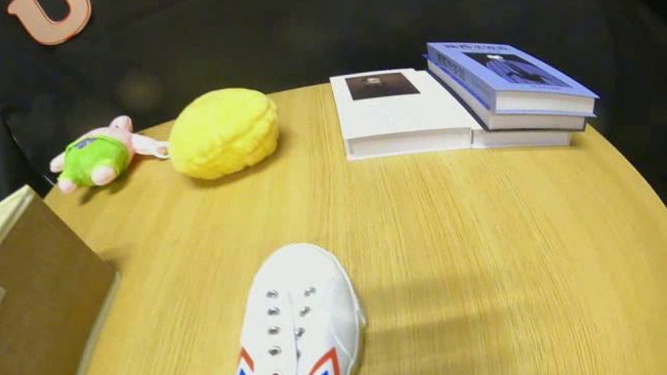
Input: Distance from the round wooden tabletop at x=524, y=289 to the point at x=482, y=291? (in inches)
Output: ~1.6 inches.
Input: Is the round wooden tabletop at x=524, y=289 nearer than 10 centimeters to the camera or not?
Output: No.
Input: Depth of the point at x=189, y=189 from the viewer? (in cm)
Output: ~46.1 centimeters.
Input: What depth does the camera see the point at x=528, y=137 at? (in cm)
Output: ~39.4 centimeters.
